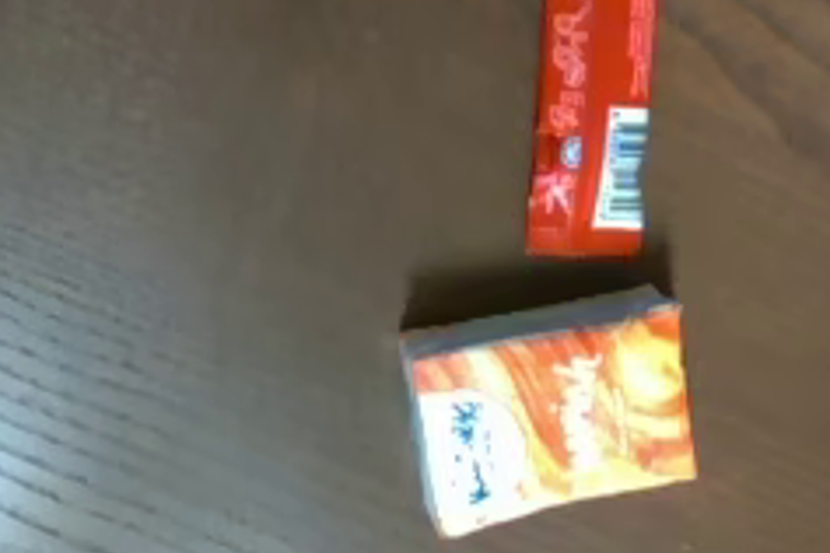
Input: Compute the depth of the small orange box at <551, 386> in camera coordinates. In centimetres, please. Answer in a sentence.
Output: The camera is 29.6 centimetres from the small orange box at <551, 386>.
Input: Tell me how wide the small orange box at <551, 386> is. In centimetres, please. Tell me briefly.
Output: Close to 5.2 centimetres.
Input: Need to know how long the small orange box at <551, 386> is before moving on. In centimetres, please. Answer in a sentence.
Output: I'd put the small orange box at <551, 386> at 7.3 centimetres.
